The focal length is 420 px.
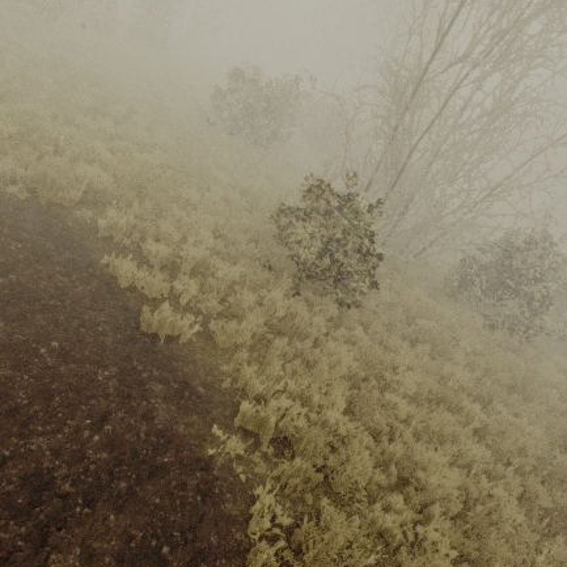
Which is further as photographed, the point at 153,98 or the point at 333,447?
the point at 153,98

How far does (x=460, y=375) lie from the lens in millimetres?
8011

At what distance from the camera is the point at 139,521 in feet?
13.2

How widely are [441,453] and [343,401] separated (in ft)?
5.48

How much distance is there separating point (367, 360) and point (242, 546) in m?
3.78

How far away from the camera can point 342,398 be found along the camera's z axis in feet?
20.1

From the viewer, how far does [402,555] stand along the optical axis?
15.3ft

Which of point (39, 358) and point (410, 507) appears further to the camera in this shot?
point (410, 507)

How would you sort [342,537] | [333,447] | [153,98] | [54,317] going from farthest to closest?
[153,98]
[333,447]
[54,317]
[342,537]

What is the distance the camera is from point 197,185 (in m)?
10.7

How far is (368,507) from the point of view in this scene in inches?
210

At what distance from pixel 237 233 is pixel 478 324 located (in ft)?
25.3

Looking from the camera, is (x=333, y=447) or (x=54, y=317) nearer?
(x=54, y=317)

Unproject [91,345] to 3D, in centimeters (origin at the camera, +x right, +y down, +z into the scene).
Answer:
(-230, 71, 535)

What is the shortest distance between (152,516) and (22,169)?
6.21 metres

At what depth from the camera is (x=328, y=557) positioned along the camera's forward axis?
422cm

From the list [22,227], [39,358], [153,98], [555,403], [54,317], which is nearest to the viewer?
[39,358]

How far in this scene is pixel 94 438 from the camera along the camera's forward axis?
444cm

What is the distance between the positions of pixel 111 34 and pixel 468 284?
2205cm

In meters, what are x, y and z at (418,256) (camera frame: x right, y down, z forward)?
(4.62, -0.98, 13.91)

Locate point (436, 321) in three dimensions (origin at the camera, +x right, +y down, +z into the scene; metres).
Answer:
(3.79, 0.90, 10.13)

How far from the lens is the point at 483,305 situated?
1451cm

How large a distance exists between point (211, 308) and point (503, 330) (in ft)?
31.1
